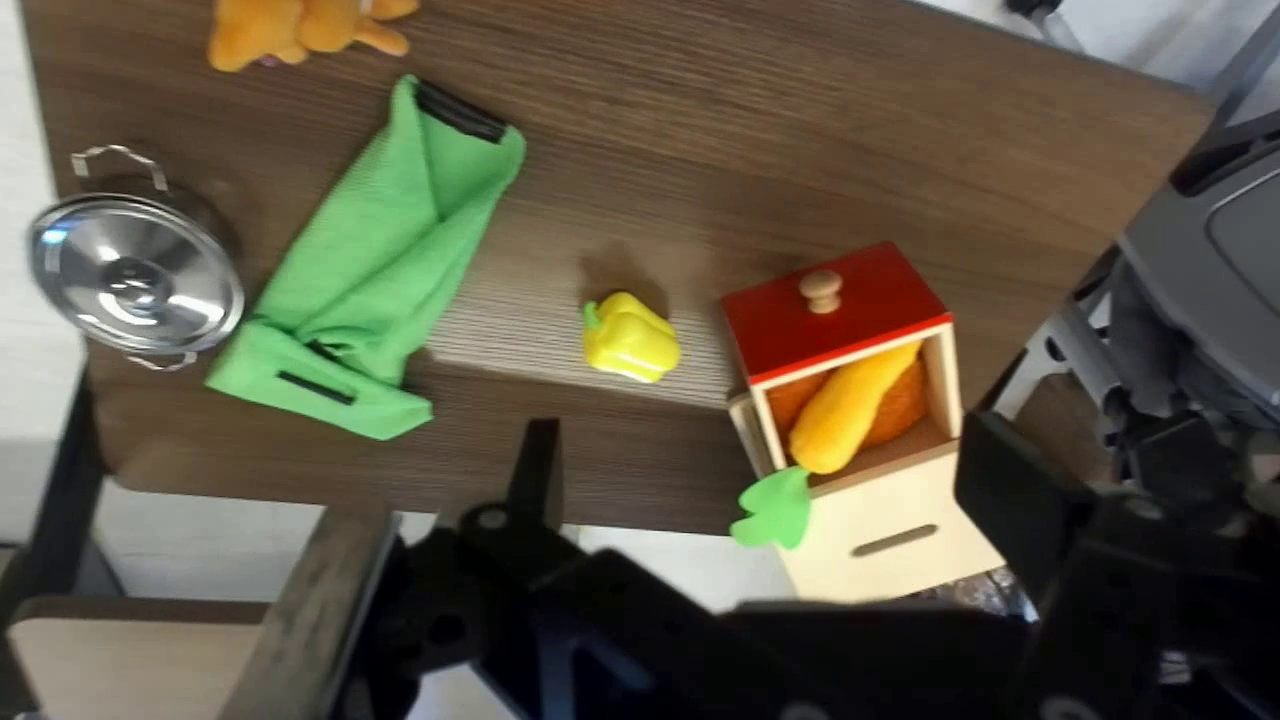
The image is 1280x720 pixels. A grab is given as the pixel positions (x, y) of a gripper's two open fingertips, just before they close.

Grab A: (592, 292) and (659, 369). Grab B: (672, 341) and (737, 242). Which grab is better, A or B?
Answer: A

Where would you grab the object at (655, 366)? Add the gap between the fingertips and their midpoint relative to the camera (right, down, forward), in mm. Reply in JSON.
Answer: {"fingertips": [[567, 315], [693, 345]], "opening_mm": 88, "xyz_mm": [-7, -21, 483]}

